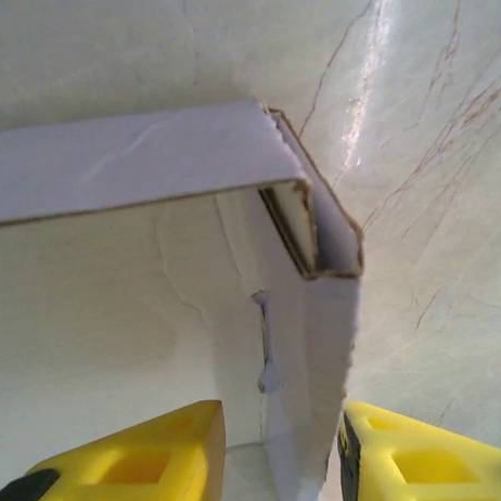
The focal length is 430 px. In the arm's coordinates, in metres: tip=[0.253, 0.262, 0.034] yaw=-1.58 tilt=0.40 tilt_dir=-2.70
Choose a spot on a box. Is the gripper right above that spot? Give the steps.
Box: at (97, 167)
Going straight down, the gripper lands at: (265, 340)
Offset right in the image ≈ -0.023 m
Offset up in the image ≈ 0.060 m
Image right, in the arm's axes = (cos(yaw), sin(yaw)) = (cos(-1.58), sin(-1.58)) = (-0.009, -1.000)
Image up, in the arm's axes = (-sin(yaw), cos(yaw)) = (1.000, -0.009)
Move = offset right · image right + offset up · image up = -0.023 · (-0.009, -1.000) + 0.060 · (1.000, -0.009) = (0.060, 0.022) m
Goal = tip + move = (0.253, 0.262) + (0.060, 0.022) = (0.313, 0.284) m
Distance to move = √(0.060² + 0.022²) = 0.064 m
Lined up (within 0.02 m)? 0.064 ≥ 0.02, so no
